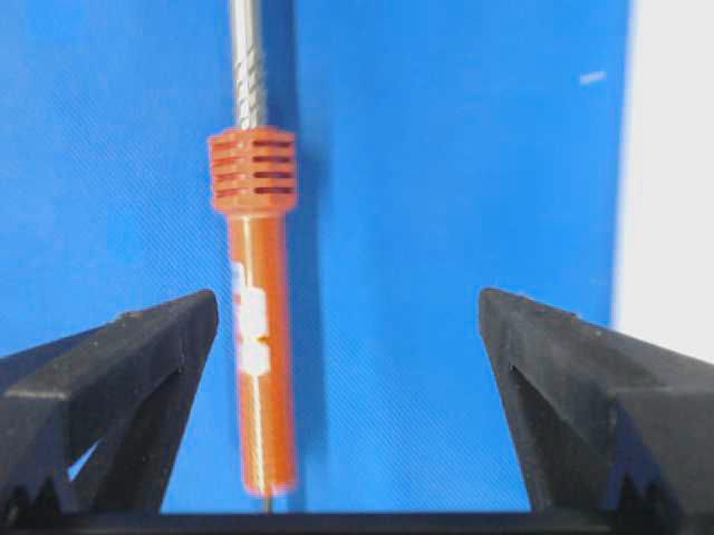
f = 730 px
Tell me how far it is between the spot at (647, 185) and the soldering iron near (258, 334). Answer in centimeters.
12.7 centimeters
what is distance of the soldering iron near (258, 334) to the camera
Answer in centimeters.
20.6 centimeters
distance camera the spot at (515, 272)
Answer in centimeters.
22.4 centimeters
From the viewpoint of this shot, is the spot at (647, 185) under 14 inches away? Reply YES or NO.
YES
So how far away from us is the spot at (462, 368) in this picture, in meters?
0.226 meters
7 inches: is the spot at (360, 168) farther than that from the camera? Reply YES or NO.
YES
